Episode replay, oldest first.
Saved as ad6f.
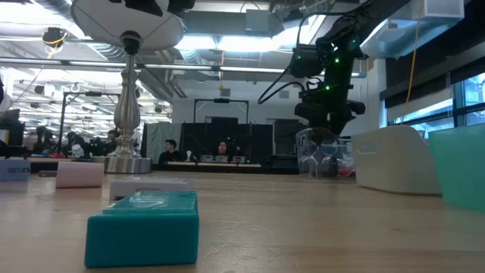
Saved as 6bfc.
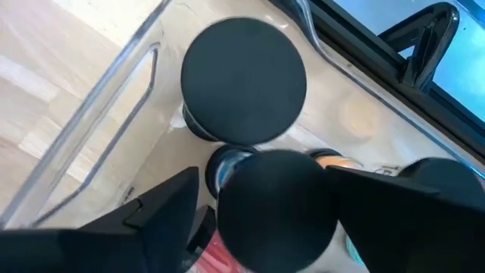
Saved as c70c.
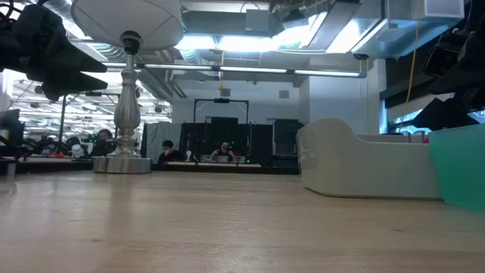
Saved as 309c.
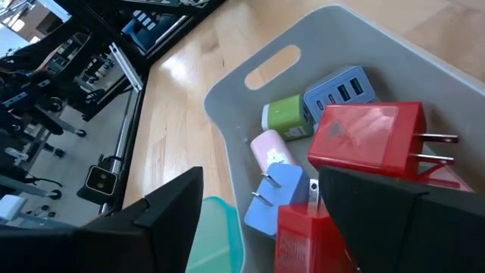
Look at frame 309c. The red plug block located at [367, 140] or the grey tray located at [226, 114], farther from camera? grey tray
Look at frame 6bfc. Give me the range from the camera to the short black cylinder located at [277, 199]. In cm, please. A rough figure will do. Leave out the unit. 9
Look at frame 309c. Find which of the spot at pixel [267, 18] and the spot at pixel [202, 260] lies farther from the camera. spot at pixel [267, 18]
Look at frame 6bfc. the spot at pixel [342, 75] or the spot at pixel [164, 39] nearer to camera spot at pixel [164, 39]
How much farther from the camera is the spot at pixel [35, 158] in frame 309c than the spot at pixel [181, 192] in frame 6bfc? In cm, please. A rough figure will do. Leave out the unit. 345
